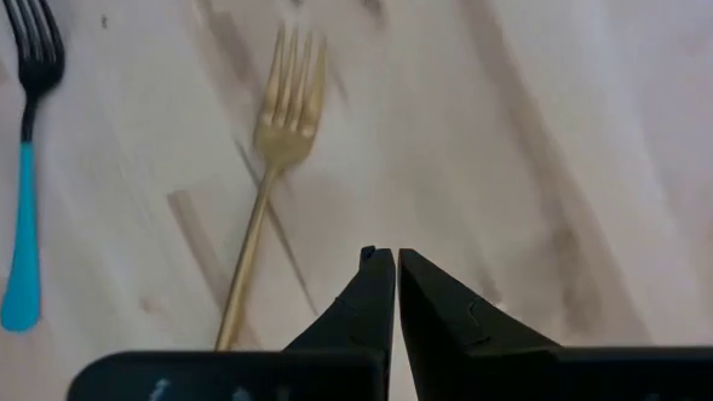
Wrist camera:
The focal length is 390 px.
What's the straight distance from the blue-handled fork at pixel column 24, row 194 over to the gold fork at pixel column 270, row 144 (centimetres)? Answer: 12.5 cm
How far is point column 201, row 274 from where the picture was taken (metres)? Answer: 0.195 m
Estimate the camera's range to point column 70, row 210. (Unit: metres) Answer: 0.195 m
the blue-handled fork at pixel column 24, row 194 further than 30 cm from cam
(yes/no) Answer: no
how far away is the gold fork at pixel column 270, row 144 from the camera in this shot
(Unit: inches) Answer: 7.2 in
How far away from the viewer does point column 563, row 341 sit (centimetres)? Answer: 18.7 cm
